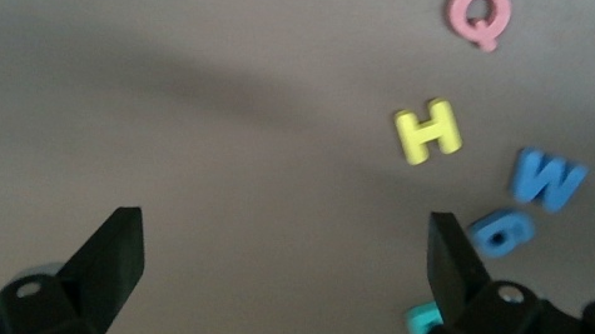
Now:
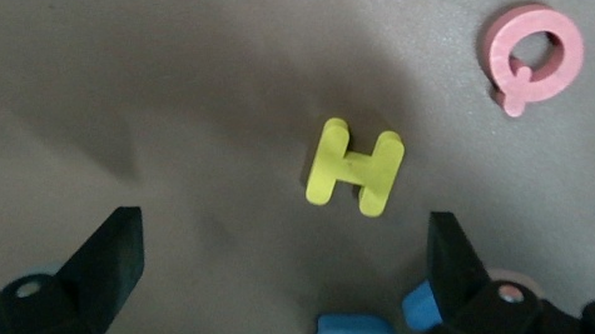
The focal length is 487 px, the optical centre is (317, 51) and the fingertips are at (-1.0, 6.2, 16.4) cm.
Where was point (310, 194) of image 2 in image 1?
[412, 161]
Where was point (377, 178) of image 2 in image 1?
[444, 128]
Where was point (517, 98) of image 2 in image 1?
[487, 39]
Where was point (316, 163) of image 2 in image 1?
[404, 141]
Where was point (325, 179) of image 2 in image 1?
[415, 147]
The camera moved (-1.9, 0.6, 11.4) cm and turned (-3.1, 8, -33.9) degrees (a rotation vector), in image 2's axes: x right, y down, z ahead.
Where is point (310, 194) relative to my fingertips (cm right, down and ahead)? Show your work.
Match in image 1: (412, 161)
Lens distortion: small
Without the rotation = (412, 161) rotated by (3.1, -8, 33.9) degrees = (278, 148)
Disparity in y = 148 - 194 = -46 px
Pixels from centre = 148 - 51 = 97 px
Depth = (focal length * move down - pixels from centre * move ahead) / disparity = (487 * 0.6 - 97 * 11.4) / (-46) = (292.2 - 1105.8) / (-46) = -813.6 / (-46) = 17.7 cm
Right of the camera = (x - centre x) * depth / focal length = (310 - 317) * 17.7 / 487 = -0.3 cm
Down from the camera = (y - centre y) * depth / focal length = (194 - 51) * 17.7 / 487 = 5.2 cm
From the fingertips = (right, down, depth) - fingertips = (-0.3, 5.2, 17.7) - (-1.0, 6.2, 16.4) = (0.7, -1.0, 1.3) cm
Between the fingers? maybe
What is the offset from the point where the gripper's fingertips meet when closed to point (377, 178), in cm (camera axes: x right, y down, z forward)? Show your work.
Match in image 1: (444, 128)
Lens distortion: small
Without the rotation = (444, 128) rotated by (3.1, -8, 33.9) degrees = (322, 138)
Disparity in x = 322 - 377 = -55 px
Pixels from centre = 322 - 317 = 5 px
Depth = (focal length * move right - pixels from centre * move ahead) / disparity = (487 * (-1.9) - 5 * 11.4) / (-55) = (-925.3 - 57) / (-55) = -982.3 / (-55) = 17.9 cm
Right of the camera = (x - centre x) * depth / focal length = (377 - 317) * 17.9 / 487 = 2.2 cm
Down from the camera = (y - centre y) * depth / focal length = (178 - 51) * 17.9 / 487 = 4.7 cm
From the fingertips = (right, down, depth) - fingertips = (2.2, 4.7, 17.9) - (-1.0, 6.2, 16.4) = (3.2, -1.5, 1.5) cm
Between the fingers? no
